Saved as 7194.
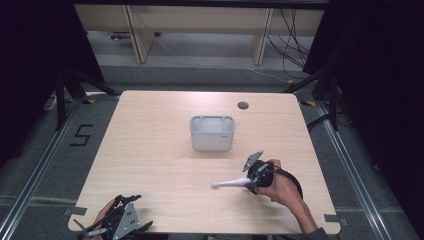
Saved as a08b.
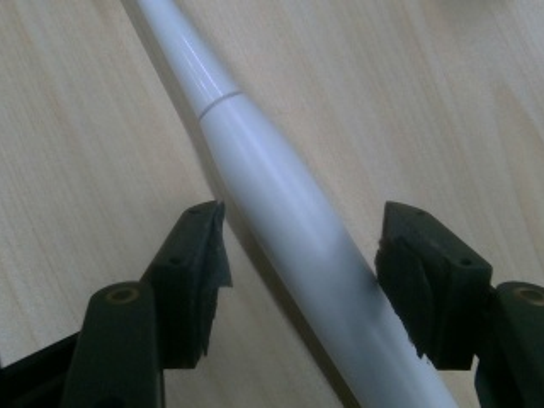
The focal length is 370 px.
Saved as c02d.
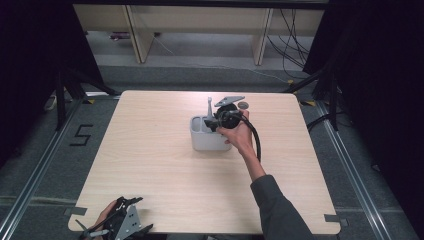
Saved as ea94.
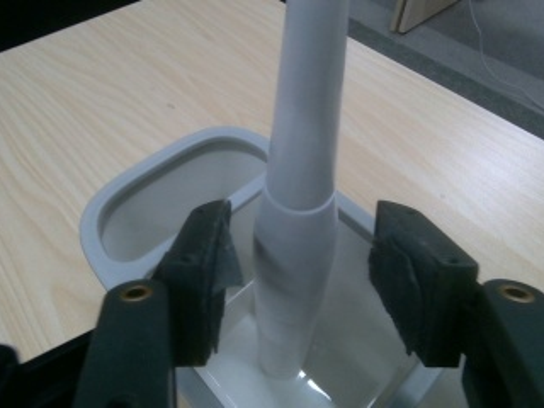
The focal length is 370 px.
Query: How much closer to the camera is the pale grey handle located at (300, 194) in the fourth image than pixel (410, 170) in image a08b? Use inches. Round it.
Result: 3
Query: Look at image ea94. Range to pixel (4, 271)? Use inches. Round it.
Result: 9
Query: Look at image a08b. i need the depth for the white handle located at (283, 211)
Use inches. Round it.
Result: 4
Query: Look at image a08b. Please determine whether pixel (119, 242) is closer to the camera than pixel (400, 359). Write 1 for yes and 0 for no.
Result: 0
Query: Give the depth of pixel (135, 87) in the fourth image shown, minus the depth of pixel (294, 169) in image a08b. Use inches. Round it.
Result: 8
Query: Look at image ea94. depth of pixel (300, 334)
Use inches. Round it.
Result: 5
